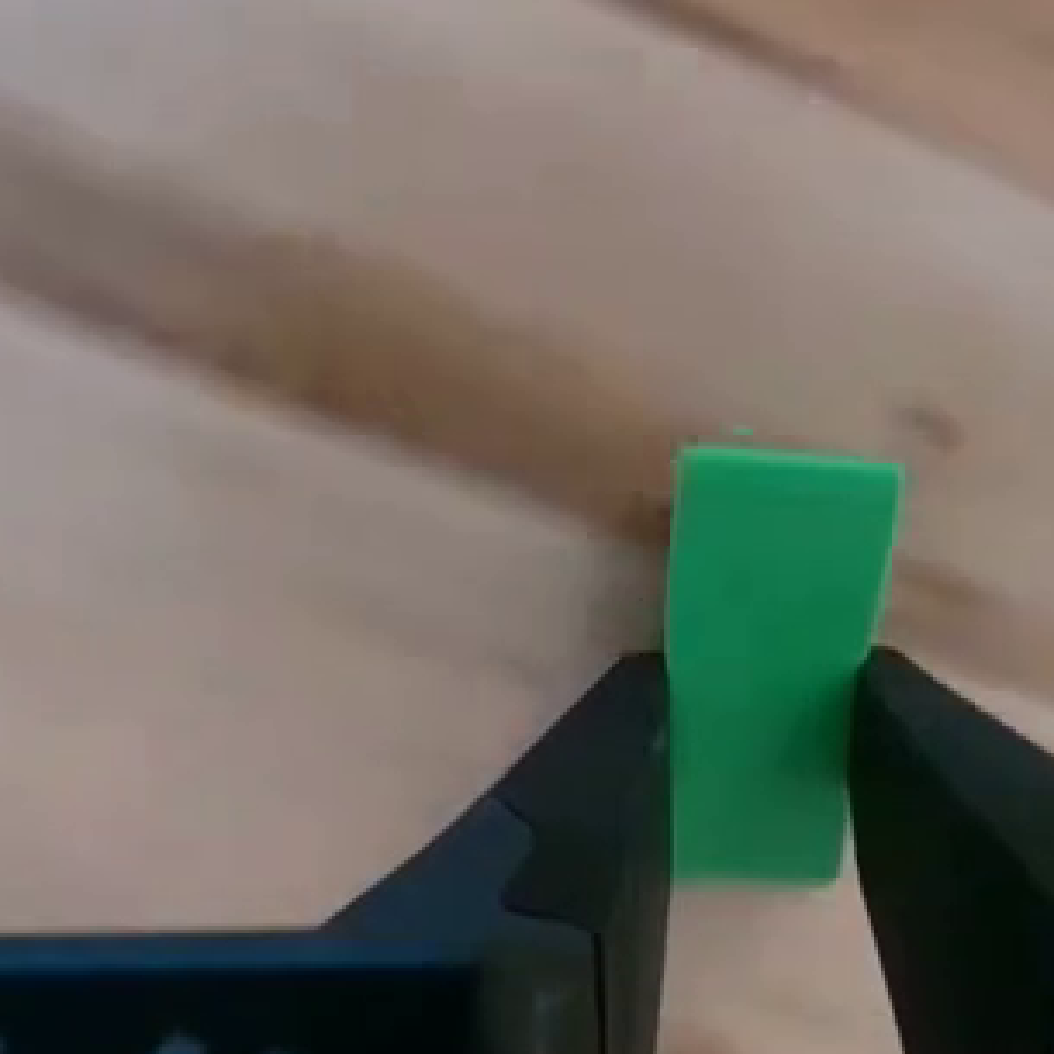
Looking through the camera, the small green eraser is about ten centimetres away.
